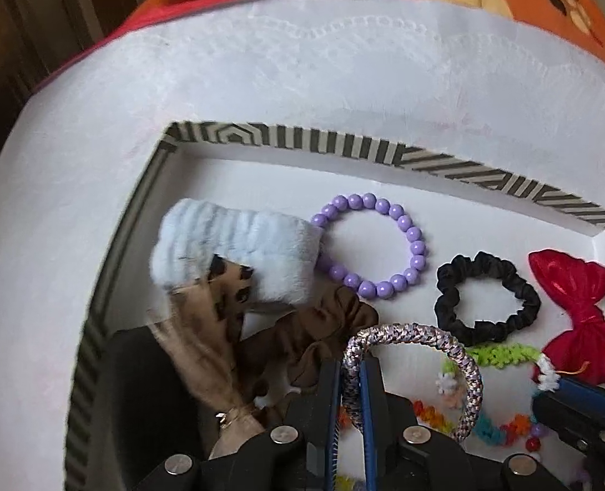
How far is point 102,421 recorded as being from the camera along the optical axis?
145 millimetres

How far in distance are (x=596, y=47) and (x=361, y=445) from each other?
465mm

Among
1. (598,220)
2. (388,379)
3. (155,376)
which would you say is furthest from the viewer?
(598,220)

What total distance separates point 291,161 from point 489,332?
6.26 inches

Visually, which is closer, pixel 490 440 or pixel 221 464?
pixel 221 464

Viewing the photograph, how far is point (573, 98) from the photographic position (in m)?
0.22

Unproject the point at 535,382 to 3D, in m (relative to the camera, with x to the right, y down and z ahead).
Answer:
(0.134, 0.078, 0.152)

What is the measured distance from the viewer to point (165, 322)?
13.0 cm

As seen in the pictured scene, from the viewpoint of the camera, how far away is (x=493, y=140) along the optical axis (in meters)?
0.22

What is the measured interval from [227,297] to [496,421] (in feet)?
0.52

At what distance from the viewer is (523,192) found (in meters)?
0.19

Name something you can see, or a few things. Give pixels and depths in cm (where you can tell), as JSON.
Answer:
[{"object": "striped-rim tray", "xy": [463, 167], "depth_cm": 18.9}, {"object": "black box", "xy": [141, 397], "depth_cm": 12.9}, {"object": "black scrunchie", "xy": [488, 297], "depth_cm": 18.1}, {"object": "light blue fluffy band", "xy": [235, 253]}, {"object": "purple bead bracelet", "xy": [374, 253]}, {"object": "braided pastel bracelet", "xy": [424, 342]}]

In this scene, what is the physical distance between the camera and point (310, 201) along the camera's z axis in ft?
0.69

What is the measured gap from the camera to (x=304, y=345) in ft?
0.51

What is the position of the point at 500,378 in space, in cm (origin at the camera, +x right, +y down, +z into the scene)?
(11.1, 7.4, 15.9)

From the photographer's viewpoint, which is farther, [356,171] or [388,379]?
[356,171]

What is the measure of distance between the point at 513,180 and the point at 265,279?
0.534 feet

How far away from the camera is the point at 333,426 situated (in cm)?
8.0
